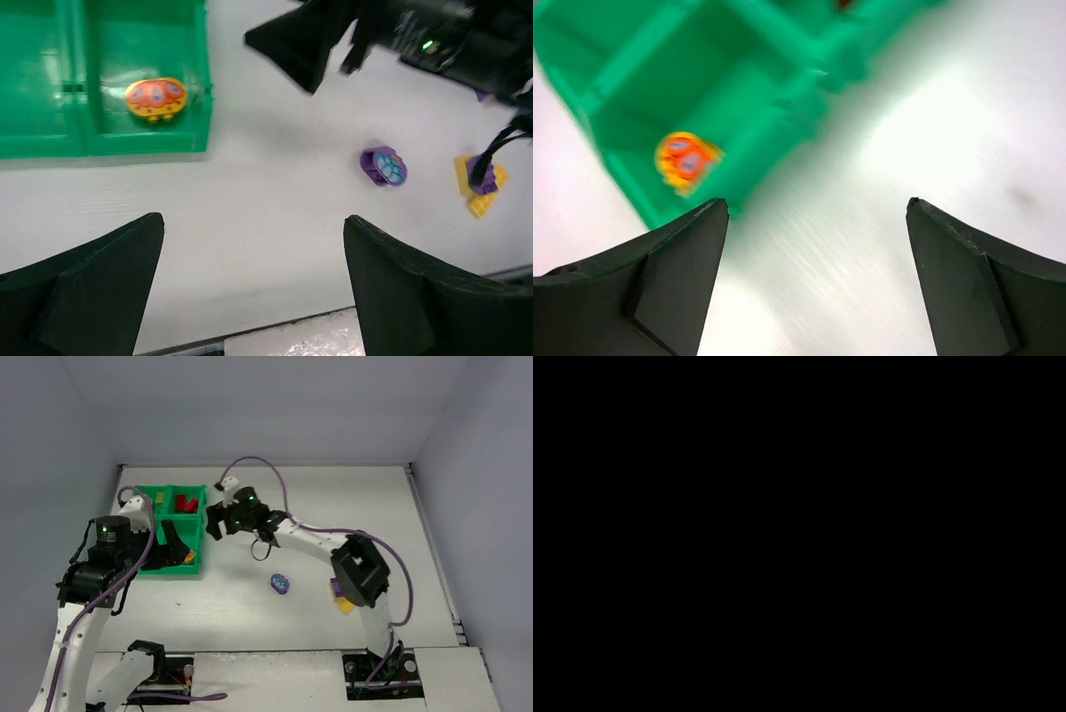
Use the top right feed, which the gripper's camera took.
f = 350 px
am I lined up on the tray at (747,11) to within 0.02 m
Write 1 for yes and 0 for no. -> 0
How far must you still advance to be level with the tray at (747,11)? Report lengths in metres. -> 0.14 m
